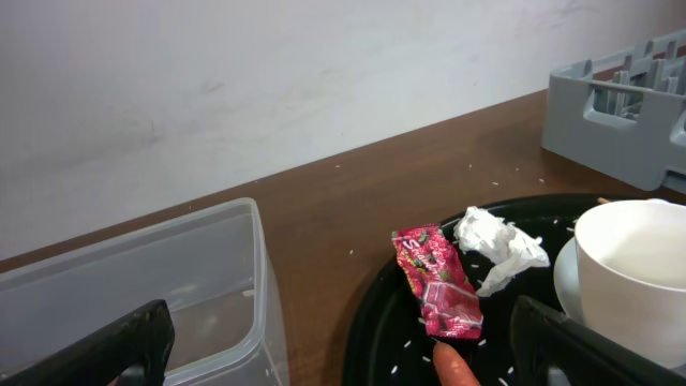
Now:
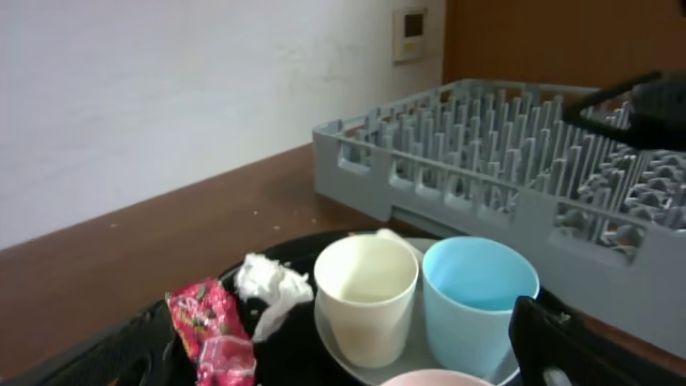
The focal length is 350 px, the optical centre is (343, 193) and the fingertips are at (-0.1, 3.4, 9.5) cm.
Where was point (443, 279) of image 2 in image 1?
out of view
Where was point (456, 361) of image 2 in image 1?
out of view
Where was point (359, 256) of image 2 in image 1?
[639, 225]
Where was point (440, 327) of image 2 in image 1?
out of view
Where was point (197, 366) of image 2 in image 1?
[421, 304]
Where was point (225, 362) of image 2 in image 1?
[450, 308]
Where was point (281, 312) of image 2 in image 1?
[511, 272]
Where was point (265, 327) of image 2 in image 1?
[493, 283]
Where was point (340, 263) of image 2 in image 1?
[609, 229]
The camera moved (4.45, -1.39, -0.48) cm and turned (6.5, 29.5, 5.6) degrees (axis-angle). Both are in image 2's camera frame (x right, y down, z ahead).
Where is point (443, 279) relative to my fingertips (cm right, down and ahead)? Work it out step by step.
In image 1: out of view, so can't triangulate
Depth ≈ 28.4 cm
Right of the camera = (x − centre x) × depth ÷ focal length = (443 − 343) × 28.4 ÷ 350 = 8.1 cm
Down from the camera = (y − centre y) × depth ÷ focal length = (279 − 193) × 28.4 ÷ 350 = 7.0 cm
Offset = (right, down, depth) − fingertips = (8.1, 7.0, 28.4) − (-0.1, 3.4, 9.5) = (8.2, 3.6, 18.9) cm
Between the fingers? no
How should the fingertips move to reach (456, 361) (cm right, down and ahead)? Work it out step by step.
In image 1: out of view, so can't triangulate
Depth ≈ 25.8 cm
Right of the camera = (x − centre x) × depth ÷ focal length = (456 − 343) × 25.8 ÷ 350 = 8.3 cm
Down from the camera = (y − centre y) × depth ÷ focal length = (361 − 193) × 25.8 ÷ 350 = 12.4 cm
Offset = (right, down, depth) − fingertips = (8.3, 12.4, 25.8) − (-0.1, 3.4, 9.5) = (8.4, 9.0, 16.3) cm
Between the fingers? no
